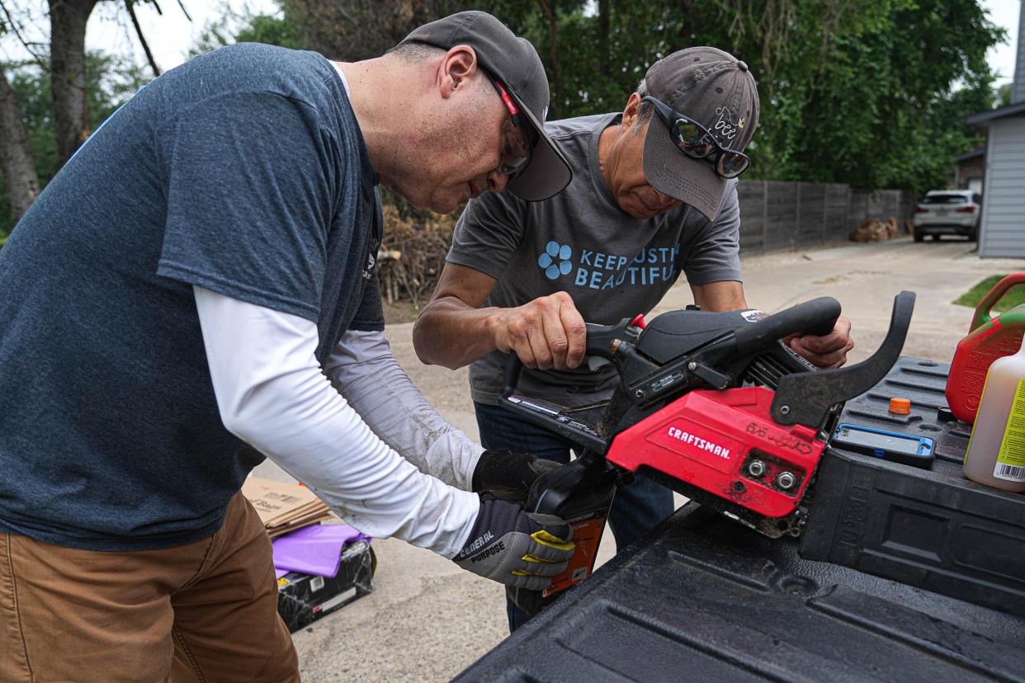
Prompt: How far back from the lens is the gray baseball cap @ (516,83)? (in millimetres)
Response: Somewhere near 1297mm.

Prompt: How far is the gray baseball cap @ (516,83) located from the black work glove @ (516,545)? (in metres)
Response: Best guess: 0.586m.

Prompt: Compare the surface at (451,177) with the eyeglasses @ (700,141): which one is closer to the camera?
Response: The surface at (451,177), by the look of it.

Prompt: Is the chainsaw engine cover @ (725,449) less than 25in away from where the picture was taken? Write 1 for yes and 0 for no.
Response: 0

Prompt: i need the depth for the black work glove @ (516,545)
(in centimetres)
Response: Approximately 133.3cm.

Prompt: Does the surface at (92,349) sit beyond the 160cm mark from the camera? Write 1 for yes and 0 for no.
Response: 0

